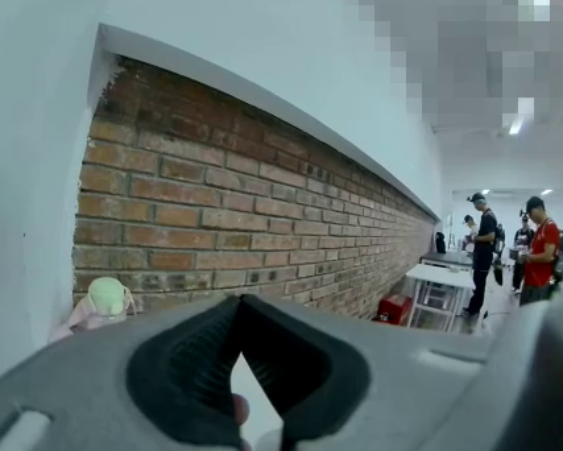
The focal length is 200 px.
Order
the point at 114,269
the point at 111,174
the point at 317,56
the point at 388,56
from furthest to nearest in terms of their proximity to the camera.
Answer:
the point at 388,56, the point at 317,56, the point at 114,269, the point at 111,174

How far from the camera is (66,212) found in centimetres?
25.4

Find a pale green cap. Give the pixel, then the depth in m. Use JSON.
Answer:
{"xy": [106, 296], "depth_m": 0.266}

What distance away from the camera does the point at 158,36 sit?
0.22m

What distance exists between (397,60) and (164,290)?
2.20 meters

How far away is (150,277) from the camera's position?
1.369 ft

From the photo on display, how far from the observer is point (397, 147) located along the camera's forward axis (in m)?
1.15

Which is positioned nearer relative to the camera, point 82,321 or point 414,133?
point 82,321

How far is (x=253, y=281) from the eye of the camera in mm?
648

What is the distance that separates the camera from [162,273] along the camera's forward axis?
0.44m

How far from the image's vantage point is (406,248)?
217.5cm

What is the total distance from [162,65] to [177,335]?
1.658ft

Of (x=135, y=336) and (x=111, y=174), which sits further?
(x=111, y=174)

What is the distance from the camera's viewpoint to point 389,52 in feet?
3.74

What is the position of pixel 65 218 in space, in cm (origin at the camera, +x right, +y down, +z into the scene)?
(-41.3, -0.1, 24.9)

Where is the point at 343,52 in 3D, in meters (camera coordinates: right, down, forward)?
(0.288, -0.694, 0.644)

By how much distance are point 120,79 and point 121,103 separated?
64 millimetres

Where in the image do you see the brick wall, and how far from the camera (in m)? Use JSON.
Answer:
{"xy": [215, 197], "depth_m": 0.517}

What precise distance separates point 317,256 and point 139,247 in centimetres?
69.4
